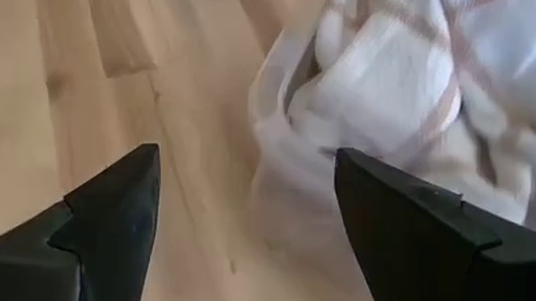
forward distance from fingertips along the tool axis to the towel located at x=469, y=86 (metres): 0.07
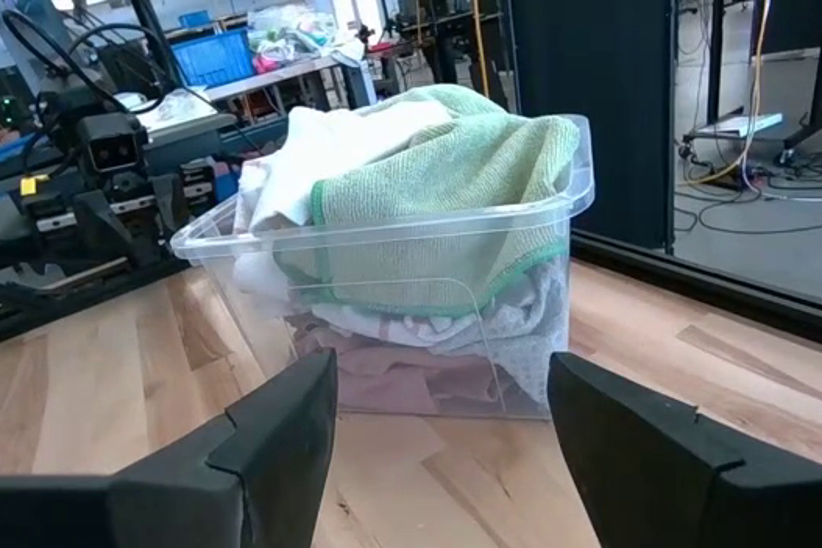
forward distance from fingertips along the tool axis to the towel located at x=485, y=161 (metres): 0.20
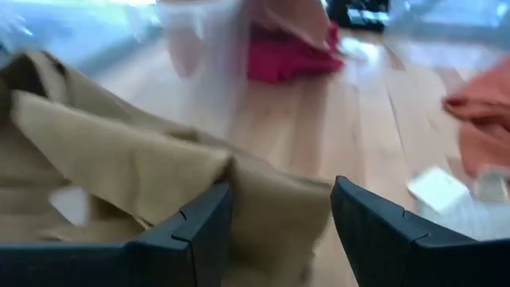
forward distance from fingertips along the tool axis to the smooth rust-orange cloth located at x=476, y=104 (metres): 0.24
